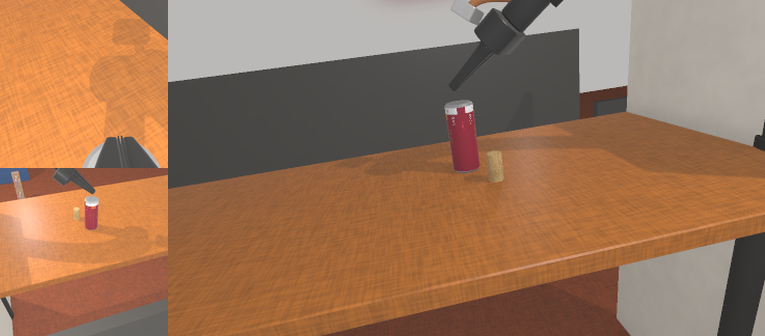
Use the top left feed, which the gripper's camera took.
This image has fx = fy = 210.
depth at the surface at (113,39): 15.7 inches
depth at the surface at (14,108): 13.1 inches
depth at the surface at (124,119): 11.6 inches
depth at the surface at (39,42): 16.7 inches
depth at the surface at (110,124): 11.6 inches
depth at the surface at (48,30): 17.5 inches
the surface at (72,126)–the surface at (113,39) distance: 7.7 inches
